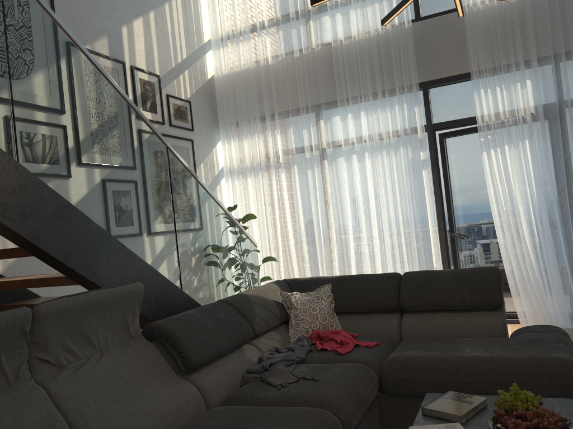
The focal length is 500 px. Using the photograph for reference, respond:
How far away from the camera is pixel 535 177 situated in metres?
4.45

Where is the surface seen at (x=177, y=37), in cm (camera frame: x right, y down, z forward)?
(-118, -191, 534)

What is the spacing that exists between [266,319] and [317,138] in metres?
2.67

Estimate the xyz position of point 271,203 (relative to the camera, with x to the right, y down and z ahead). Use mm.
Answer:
(-175, -131, 5656)

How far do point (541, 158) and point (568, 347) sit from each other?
2.37m

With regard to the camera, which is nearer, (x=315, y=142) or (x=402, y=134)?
(x=402, y=134)

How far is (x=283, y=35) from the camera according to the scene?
542 centimetres

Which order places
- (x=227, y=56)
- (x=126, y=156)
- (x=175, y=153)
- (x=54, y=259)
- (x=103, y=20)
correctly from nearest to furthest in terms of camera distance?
(x=54, y=259)
(x=126, y=156)
(x=175, y=153)
(x=103, y=20)
(x=227, y=56)

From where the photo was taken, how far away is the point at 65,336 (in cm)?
206

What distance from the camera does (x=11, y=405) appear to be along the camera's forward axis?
1.74 meters

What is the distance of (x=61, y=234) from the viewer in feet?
7.35

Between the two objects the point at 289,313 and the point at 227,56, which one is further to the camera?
the point at 227,56

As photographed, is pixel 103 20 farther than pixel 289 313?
Yes

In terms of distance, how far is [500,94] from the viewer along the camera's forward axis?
4563 millimetres

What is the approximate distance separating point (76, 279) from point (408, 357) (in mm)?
1741

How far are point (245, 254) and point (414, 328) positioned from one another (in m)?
1.37

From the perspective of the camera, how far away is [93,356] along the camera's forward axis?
2.16 meters

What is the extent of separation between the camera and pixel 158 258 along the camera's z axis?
9.52 ft

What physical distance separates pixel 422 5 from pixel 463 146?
4.99 feet

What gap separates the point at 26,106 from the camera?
219 centimetres

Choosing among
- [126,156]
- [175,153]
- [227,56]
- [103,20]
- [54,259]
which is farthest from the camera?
[227,56]

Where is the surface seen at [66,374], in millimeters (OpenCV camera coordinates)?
(-887, 646, 2000)

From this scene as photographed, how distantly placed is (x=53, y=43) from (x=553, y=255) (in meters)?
4.17
